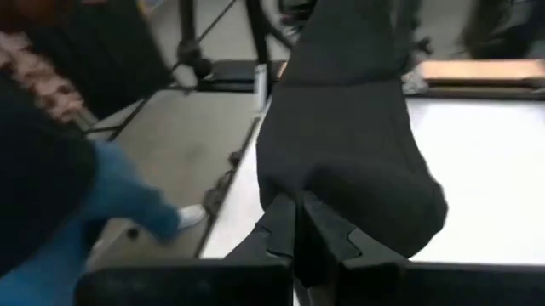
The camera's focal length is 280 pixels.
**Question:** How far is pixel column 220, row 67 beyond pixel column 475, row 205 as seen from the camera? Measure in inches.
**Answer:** 20.7

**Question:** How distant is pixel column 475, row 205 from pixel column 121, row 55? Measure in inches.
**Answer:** 107.3

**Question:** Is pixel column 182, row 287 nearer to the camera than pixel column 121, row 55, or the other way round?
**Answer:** pixel column 182, row 287

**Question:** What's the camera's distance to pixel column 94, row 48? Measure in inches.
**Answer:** 87.5

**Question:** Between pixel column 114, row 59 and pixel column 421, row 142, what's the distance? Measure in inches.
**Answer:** 100.7

